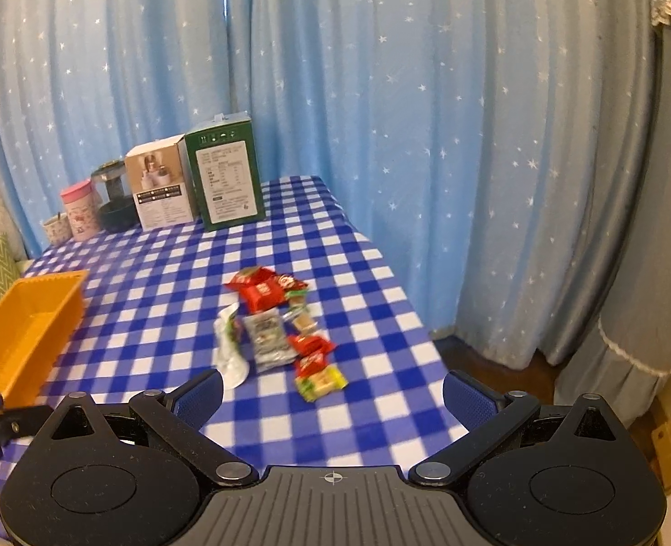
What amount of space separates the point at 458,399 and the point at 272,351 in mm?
271

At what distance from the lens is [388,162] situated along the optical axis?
916mm

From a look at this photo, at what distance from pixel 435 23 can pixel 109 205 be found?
942 mm

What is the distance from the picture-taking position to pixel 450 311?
1.254 m

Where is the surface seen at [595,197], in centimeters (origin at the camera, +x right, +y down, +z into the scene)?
(81.2, -24.8, 81.6)

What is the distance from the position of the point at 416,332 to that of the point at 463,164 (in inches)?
28.28

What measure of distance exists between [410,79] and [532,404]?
0.889m

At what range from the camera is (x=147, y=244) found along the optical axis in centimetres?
63.3

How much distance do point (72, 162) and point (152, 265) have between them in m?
0.813

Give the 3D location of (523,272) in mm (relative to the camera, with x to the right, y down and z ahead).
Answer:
(624, -7, 1010)

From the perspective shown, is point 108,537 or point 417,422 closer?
point 108,537

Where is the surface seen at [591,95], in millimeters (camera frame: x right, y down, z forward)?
(691, -494, 629)

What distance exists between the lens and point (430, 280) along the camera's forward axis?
3.791 feet

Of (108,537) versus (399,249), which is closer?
(108,537)

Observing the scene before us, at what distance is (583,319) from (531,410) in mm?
1309

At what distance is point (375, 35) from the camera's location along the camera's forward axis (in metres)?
0.708

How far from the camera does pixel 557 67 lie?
650 millimetres

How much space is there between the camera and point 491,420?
7.1 cm

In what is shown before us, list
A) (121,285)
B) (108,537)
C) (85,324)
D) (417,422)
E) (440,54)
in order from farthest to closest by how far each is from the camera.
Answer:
(440,54)
(121,285)
(85,324)
(417,422)
(108,537)

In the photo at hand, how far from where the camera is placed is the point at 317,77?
31.69 inches

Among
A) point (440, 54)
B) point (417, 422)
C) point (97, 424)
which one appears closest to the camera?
point (97, 424)

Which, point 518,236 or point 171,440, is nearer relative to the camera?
point 171,440

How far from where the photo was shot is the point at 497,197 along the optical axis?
915 millimetres
